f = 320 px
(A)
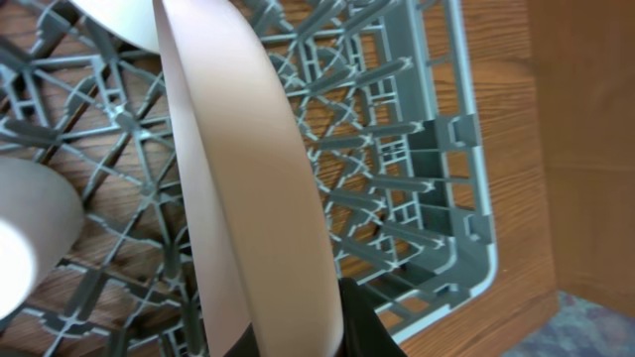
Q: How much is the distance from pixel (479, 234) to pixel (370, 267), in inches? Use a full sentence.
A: distance from pixel (479, 234) to pixel (370, 267) is roughly 4.6 inches
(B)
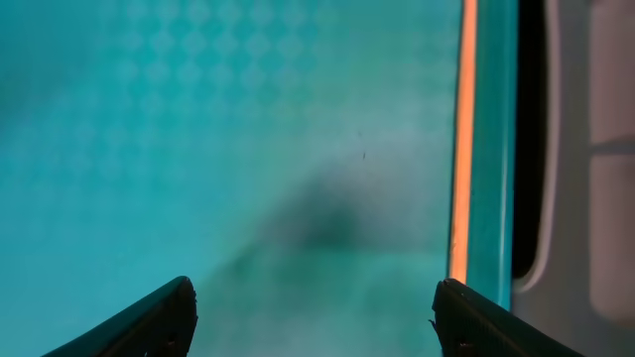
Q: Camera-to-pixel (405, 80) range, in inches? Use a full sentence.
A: In camera coordinates, pixel (405, 80) has a depth of 6.5 inches.
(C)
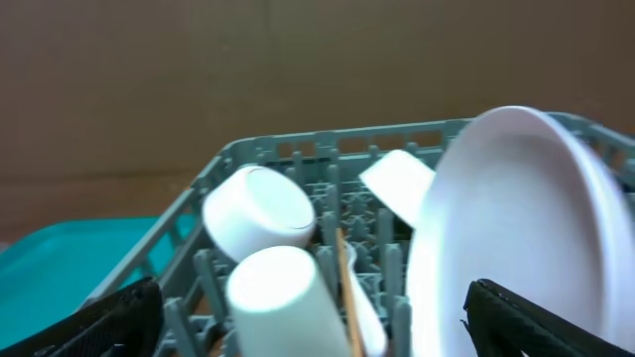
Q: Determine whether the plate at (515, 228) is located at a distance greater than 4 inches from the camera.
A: Yes.
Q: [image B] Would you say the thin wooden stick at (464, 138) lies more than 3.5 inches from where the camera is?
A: Yes.
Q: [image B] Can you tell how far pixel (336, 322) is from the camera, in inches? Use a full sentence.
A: The distance between the camera and pixel (336, 322) comes out to 6.0 inches.
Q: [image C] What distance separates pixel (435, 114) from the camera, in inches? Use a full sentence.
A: Along the camera's viewing axis, pixel (435, 114) is 22.8 inches out.
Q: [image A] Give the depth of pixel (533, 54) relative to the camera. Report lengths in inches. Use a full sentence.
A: Relative to the camera, pixel (533, 54) sits at a depth of 18.5 inches.
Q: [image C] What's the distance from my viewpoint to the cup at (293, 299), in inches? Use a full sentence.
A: Relative to the camera, the cup at (293, 299) sits at a depth of 6.9 inches.
